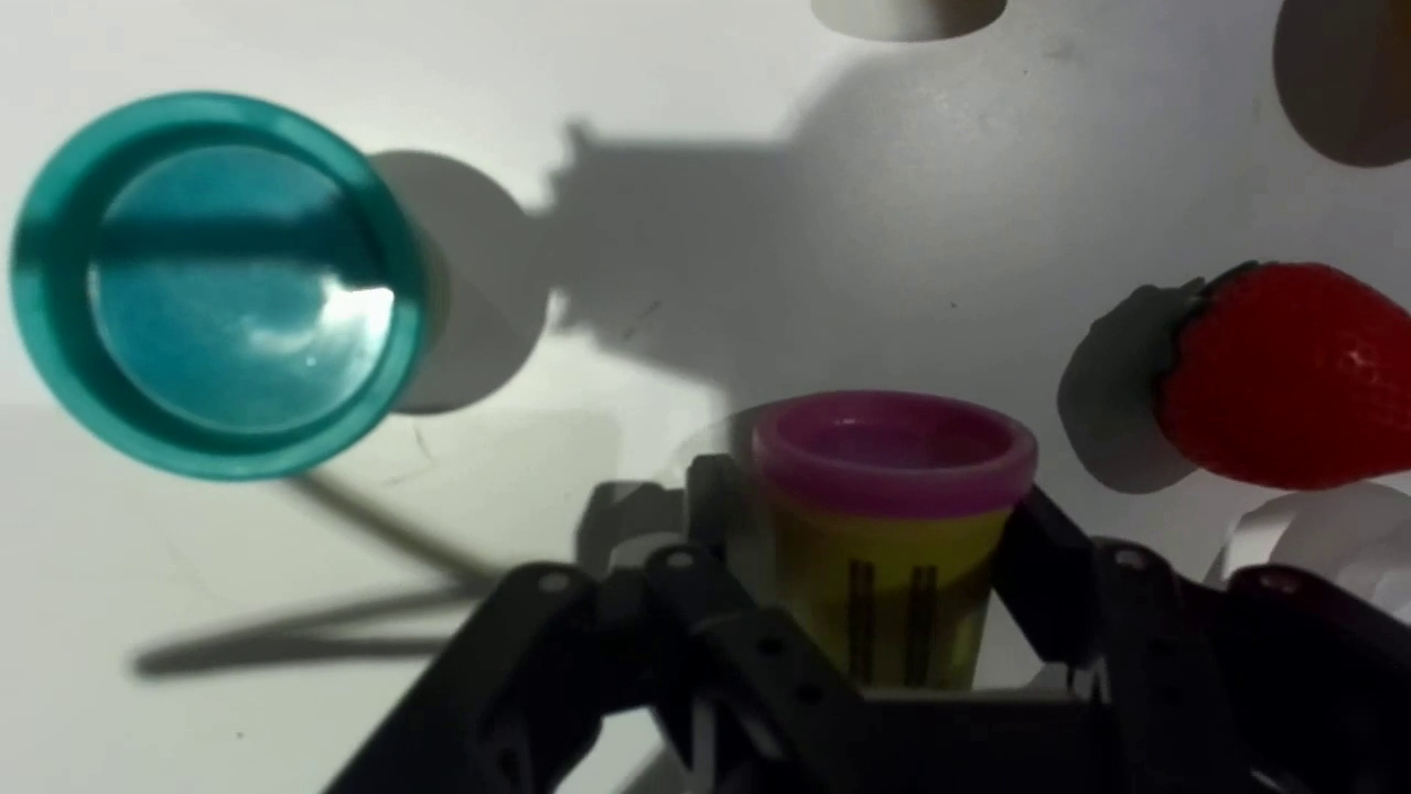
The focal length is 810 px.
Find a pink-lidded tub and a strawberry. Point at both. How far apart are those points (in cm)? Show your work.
Pink-lidded tub: pixel (892, 551), depth ≈ 13.2 cm
Strawberry: pixel (1290, 376), depth ≈ 14.7 cm
Gap across the image ≈ 8.1 cm
Depth gap = 14.7 - 13.2 = 1.5 cm
Straight-line distance = √(gap across the image² + depth gap²) = √(8.1² + 1.5²) = 8.2 cm
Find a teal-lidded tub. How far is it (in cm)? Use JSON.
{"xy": [222, 287], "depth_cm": 11.4}
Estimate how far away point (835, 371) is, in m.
0.176
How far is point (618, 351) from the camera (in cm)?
17.0
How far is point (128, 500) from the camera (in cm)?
16.4
